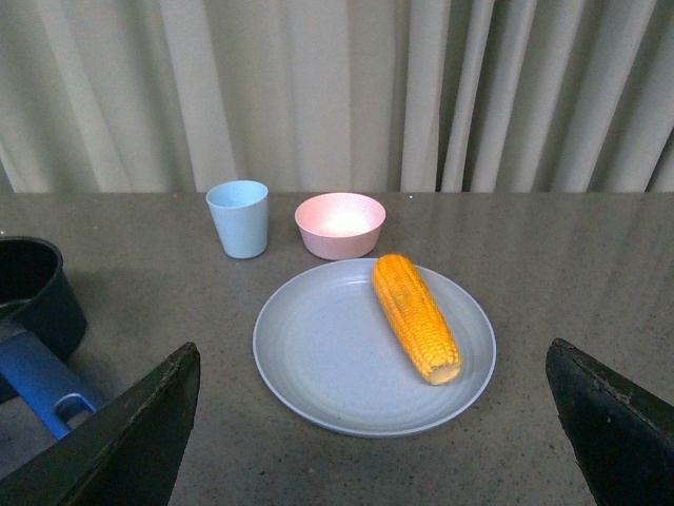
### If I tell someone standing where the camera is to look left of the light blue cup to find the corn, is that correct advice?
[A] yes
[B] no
B

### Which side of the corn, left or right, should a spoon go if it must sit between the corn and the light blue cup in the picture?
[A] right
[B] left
B

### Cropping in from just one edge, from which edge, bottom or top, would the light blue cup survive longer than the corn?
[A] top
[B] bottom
B

